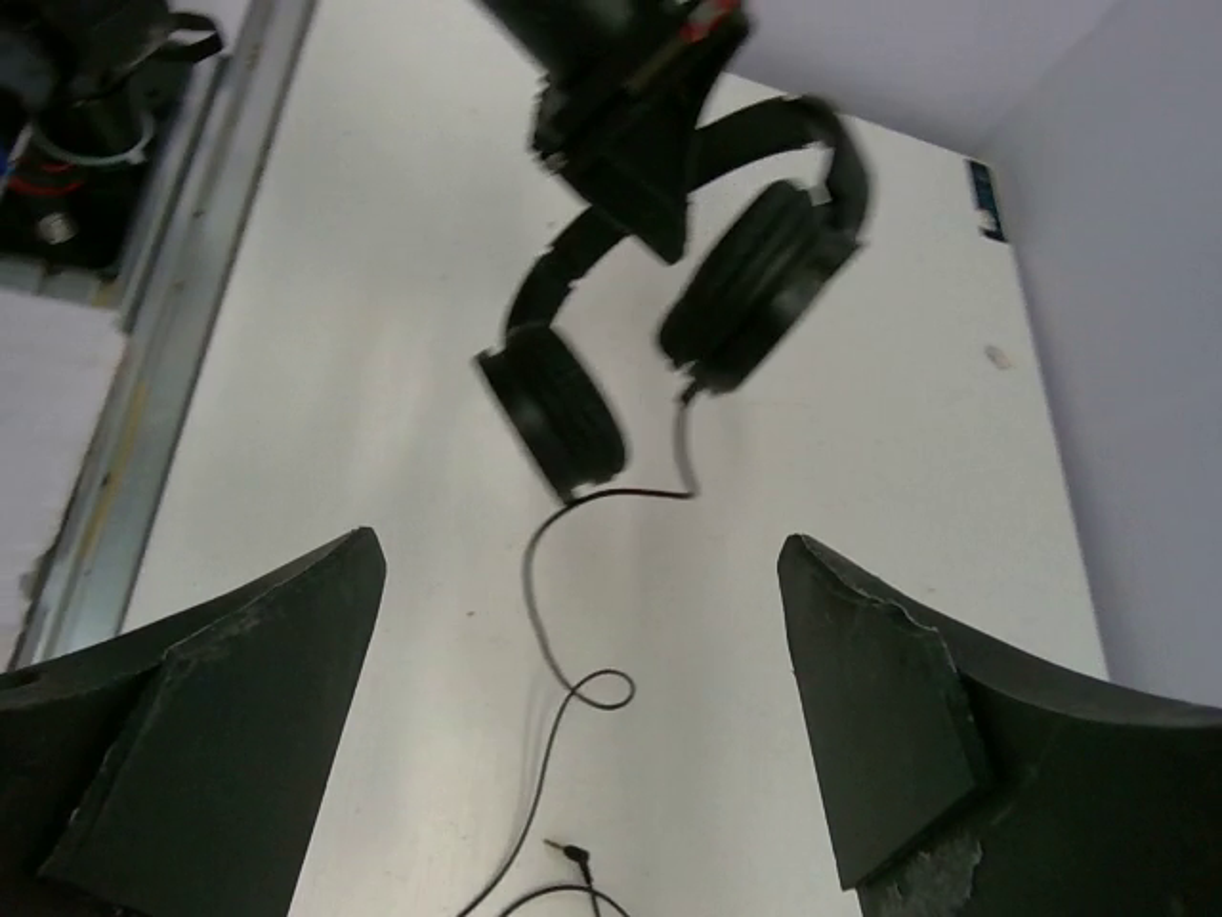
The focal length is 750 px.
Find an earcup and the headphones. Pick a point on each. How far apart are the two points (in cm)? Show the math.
Earcup: at (545, 390), depth ≈ 27.0 cm
Headphones: at (787, 243), depth ≈ 22.6 cm
Offset across the image ≈ 8.7 cm
Depth offset = 27.0 − 22.6 = 4.4 cm
Total distance = √(offset across the image² + depth offset²) = √(8.7² + 4.4²) = 9.7 cm
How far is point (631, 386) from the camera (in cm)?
55.4
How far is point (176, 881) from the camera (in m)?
0.081
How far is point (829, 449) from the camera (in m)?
0.594
